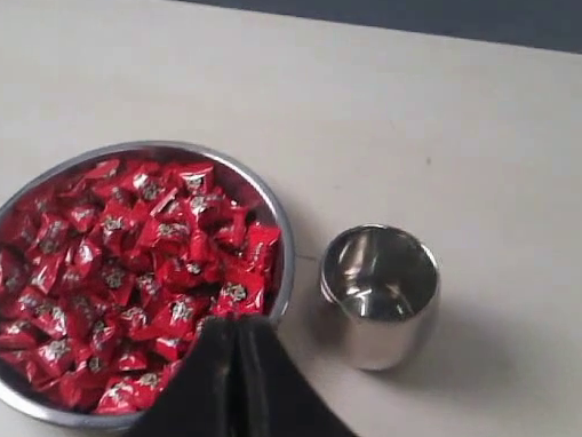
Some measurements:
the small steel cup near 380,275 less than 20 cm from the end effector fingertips No.
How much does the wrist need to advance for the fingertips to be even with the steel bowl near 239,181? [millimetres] 318
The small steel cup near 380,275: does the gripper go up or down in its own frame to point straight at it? down
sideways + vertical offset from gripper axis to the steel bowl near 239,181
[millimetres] right: 4, then down: 64
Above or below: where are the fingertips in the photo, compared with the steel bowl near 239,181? Below.
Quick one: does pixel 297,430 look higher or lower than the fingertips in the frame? Lower.
